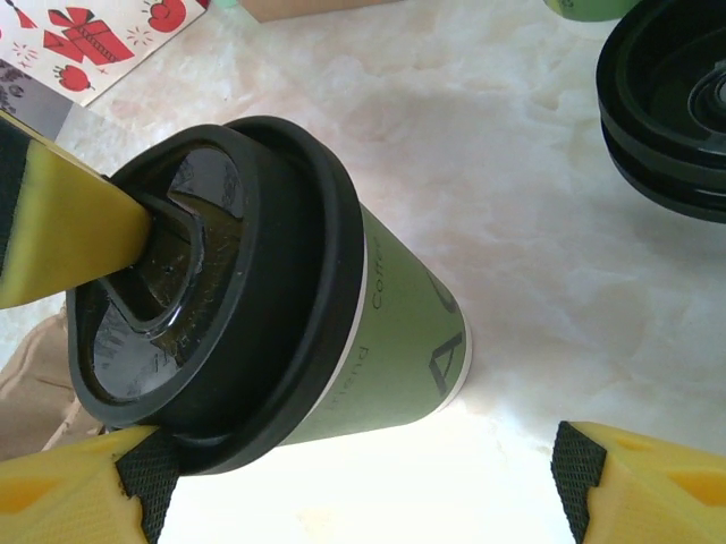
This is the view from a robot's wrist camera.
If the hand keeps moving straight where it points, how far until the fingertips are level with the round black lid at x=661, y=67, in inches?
3.7 in more.
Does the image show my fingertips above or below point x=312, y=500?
The fingertips appear above point x=312, y=500 in the image.
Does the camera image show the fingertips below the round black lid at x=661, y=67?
Yes.
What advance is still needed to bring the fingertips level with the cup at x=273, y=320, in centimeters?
0.7 cm forward.
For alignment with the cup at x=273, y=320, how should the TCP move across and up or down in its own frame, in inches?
Aligning the claw with the cup at x=273, y=320 in the tool frame takes 0.7 in left and 1.0 in up.
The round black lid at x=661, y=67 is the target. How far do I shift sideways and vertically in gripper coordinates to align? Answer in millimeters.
The alignment correction needed for the round black lid at x=661, y=67 in gripper coordinates is 99 mm right and 71 mm up.
